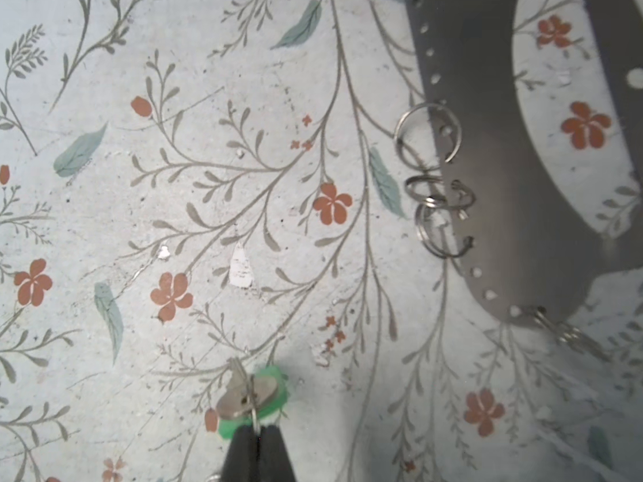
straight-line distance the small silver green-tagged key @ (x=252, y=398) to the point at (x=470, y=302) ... 86 millimetres
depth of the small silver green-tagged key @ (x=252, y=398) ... 138 millimetres
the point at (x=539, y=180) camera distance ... 158 millimetres
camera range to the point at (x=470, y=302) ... 155 millimetres
